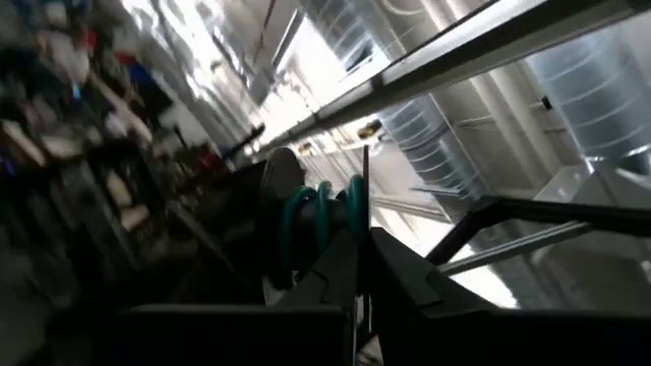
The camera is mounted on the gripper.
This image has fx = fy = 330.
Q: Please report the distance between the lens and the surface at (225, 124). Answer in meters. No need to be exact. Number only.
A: 5.40
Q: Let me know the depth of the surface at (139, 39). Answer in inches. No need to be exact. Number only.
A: 196
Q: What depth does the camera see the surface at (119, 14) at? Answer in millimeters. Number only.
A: 4864
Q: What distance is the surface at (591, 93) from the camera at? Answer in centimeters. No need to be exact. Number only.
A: 128
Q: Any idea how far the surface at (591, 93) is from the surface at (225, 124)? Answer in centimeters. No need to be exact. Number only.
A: 498
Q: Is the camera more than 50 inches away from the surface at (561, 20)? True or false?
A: false
